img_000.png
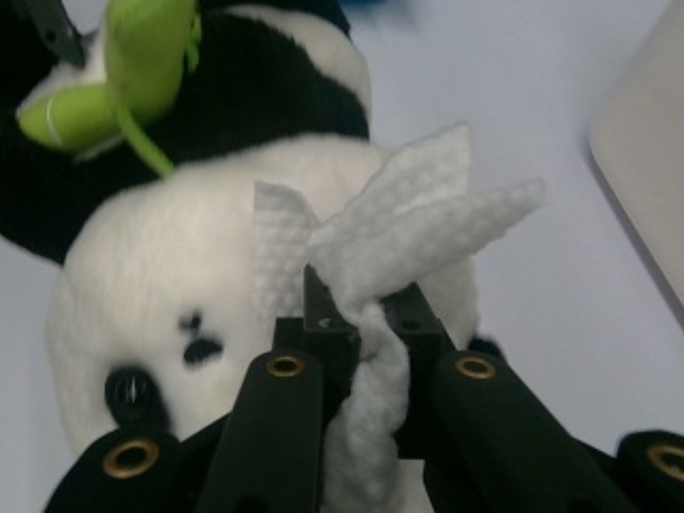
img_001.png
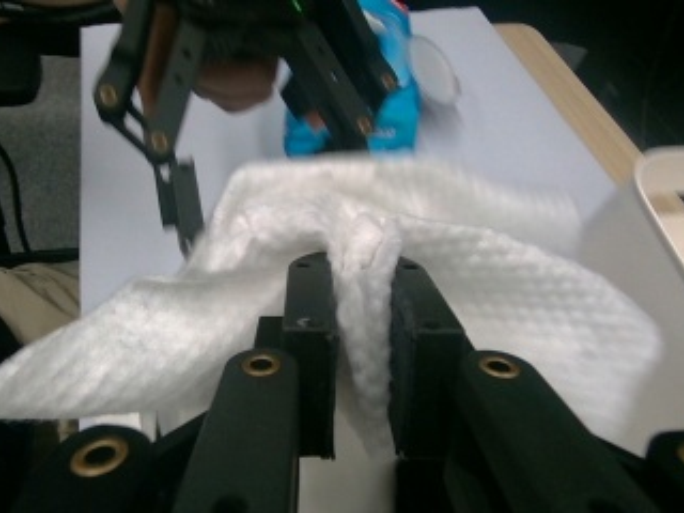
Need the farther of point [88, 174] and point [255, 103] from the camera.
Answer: point [88, 174]
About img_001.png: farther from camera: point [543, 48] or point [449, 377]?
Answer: point [543, 48]
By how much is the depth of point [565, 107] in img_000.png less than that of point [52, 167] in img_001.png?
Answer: 92.0 cm
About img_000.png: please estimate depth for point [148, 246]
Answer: 10.2 cm
